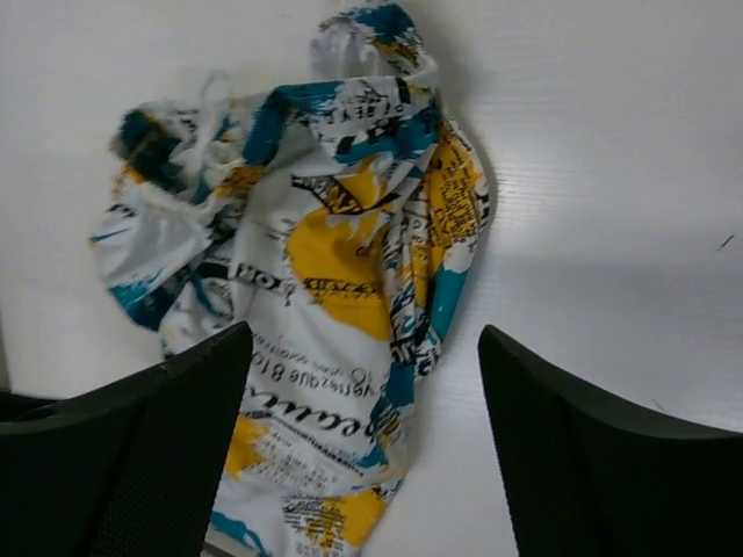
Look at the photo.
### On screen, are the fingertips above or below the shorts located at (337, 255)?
below

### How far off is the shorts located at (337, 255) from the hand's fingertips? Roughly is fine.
12 centimeters

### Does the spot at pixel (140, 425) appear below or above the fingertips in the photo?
below

